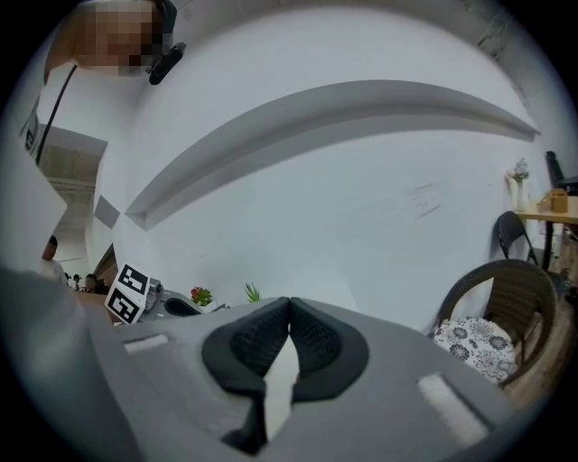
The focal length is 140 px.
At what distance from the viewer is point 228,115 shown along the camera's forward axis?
400 mm

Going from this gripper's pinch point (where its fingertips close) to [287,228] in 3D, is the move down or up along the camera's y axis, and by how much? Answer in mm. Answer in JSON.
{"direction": "up", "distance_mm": 57}

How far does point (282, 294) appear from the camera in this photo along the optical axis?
56.3 centimetres

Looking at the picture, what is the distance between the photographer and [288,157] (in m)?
0.542

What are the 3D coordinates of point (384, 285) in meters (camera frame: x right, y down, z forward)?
(0.401, 0.236, 0.484)

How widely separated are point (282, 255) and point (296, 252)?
0.206 ft

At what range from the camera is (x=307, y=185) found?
0.531 m

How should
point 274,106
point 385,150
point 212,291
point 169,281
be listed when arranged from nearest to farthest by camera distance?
point 274,106
point 385,150
point 212,291
point 169,281

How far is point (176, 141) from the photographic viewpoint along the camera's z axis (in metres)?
0.457

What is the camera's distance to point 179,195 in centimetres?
67.1

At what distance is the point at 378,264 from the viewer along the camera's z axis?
487 mm

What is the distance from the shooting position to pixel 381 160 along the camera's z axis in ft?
1.540

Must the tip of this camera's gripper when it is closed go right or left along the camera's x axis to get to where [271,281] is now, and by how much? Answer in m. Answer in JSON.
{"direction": "left", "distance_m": 0.072}

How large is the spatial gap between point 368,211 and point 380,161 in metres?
0.227

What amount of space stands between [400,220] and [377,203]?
126 millimetres

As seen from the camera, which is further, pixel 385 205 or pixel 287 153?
pixel 287 153

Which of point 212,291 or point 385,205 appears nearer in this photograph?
point 385,205

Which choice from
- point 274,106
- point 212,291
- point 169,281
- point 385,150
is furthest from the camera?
point 169,281

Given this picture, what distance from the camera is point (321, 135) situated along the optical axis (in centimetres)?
51.2

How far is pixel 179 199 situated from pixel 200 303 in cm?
59.4

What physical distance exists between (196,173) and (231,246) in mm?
460

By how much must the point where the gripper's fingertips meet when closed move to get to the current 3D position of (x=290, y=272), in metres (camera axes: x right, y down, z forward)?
(0.011, 0.128, 0.448)

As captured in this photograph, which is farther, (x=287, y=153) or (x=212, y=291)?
(x=212, y=291)

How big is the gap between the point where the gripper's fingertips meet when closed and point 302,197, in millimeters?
471

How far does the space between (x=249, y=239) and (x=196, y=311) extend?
0.374 meters

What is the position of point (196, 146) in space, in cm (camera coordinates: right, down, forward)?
(-39.6, -35.5, 45.9)

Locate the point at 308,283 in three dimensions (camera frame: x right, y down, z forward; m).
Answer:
(0.079, 0.225, 0.541)
